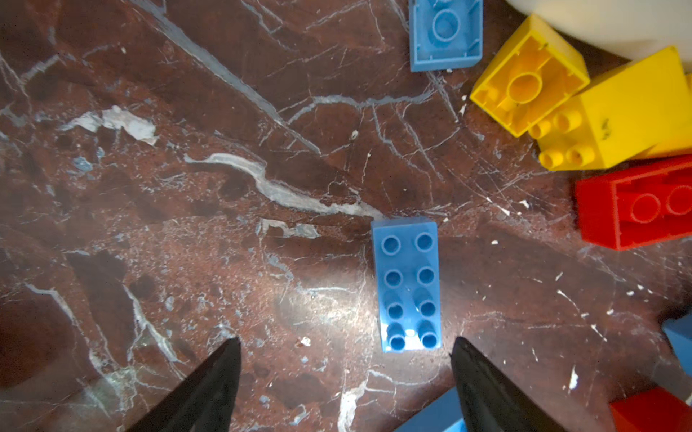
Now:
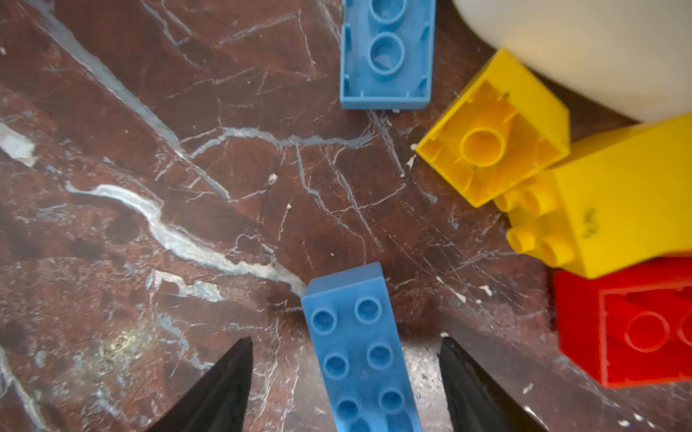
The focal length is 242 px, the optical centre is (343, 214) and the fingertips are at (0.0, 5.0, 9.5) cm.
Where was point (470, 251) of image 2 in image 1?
[511, 175]
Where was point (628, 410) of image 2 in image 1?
[633, 283]
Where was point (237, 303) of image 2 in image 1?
[331, 237]
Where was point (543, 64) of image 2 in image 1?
[564, 23]
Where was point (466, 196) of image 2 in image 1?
[510, 129]
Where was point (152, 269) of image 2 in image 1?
[260, 218]
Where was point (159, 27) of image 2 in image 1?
[255, 20]
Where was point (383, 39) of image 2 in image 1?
[443, 13]
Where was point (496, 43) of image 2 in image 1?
[527, 10]
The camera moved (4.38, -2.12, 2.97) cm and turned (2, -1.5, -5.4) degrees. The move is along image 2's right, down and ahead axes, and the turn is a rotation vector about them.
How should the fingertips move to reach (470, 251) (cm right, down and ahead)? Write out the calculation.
Match in image 1: (511, 175)
Lens distortion: small
Corrected for the turn = (511, 175) rotated by (-2, 1.5, 5.4) degrees = (522, 199)
Parallax in x = 522 - 470 = 52 px
Pixels from centre = 522 - 343 = 179 px
Depth = (focal length · move right - pixels from centre · move ahead) / parallax = (242 · 4.38 - 179 · 2.97) / 52 = (1059.96 - 531.63) / 52 = 528.33 / 52 = 10.2 cm
Right of the camera = (x - centre x) · depth / focal length = (470 - 343) · 10.2 / 242 = 5.4 cm
Down from the camera = (y - centre y) · depth / focal length = (251 - 214) · 10.2 / 242 = 1.6 cm
From the fingertips = (right, down, depth) - fingertips = (5.4, 1.6, 10.2) - (0.0, 5.0, 9.5) = (5.4, -3.4, 0.7) cm
Would closing now pinch that exact spot? no
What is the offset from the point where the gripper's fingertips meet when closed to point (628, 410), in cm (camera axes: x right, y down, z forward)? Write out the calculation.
Match in image 1: (633, 283)
Lens distortion: small
Corrected for the turn = (633, 283) rotated by (-2, 1.5, 5.4) degrees = (644, 323)
Parallax in y = 323 - 410 = -87 px
Pixels from centre = 323 - 214 = 109 px
Depth = (focal length · move down - pixels from centre · move ahead) / parallax = (242 · (-2.12) - 109 · 2.97) / (-87) = (-513.04 - 323.73) / (-87) = -836.77 / (-87) = 9.6 cm
Right of the camera ≈ 11.4 cm
Down from the camera ≈ 7.3 cm
From the fingertips = (right, down, depth) - fingertips = (11.4, 7.3, 9.6) - (0.0, 5.0, 9.5) = (11.4, 2.3, 0.1) cm
Would closing now pinch that exact spot? no
